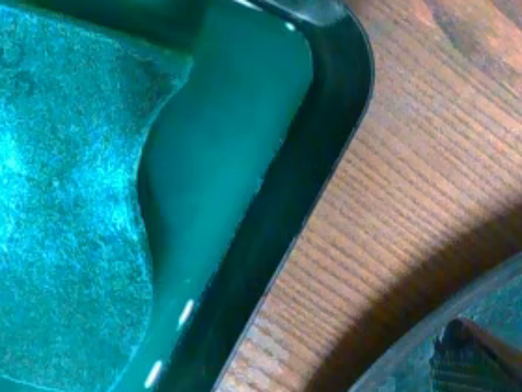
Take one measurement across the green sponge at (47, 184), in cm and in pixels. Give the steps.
Actual size ≈ 11.5 cm
Edge pixels: (16, 382), (73, 20)
Size in the image = √((73 - 16)² + (382 - 20)²) = 366 px
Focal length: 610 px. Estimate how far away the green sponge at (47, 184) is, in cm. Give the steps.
Distance = focal length × actual size / size in the image = 610 × 11.5 / 366 = 19.2 cm
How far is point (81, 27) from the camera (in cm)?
17.5
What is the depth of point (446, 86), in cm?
21.3
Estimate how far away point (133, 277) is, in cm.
19.1
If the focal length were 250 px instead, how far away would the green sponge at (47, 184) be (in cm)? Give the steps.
Distance = focal length × actual size / size in the image = 250 × 11.5 / 366 = 7.9 cm
